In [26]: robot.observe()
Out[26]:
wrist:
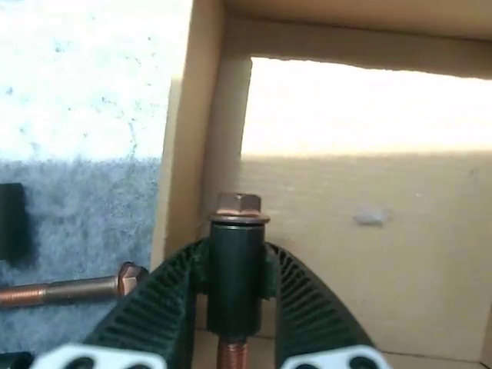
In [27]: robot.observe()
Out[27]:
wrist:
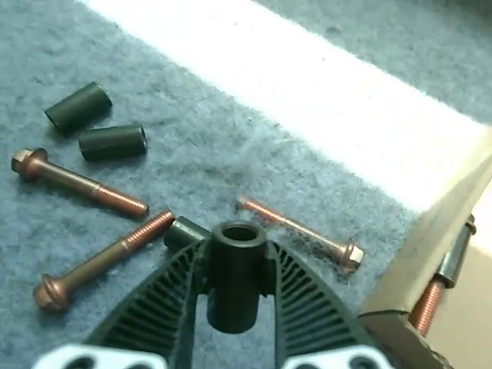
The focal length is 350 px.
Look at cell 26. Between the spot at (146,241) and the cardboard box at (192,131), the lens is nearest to the cardboard box at (192,131).
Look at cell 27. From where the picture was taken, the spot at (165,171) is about 20.7 cm away.
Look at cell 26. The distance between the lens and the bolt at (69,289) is 16.0 cm.
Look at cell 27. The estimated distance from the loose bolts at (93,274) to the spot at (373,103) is 20.5 cm.
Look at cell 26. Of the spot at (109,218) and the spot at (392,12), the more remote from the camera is the spot at (109,218).
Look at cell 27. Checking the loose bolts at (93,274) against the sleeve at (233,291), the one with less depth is the sleeve.
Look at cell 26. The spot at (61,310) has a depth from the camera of 16.7 cm.
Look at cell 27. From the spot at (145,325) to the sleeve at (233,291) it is 3.6 cm.
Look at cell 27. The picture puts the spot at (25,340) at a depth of 16.5 cm.
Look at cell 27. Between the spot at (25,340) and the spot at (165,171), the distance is 10.8 cm.
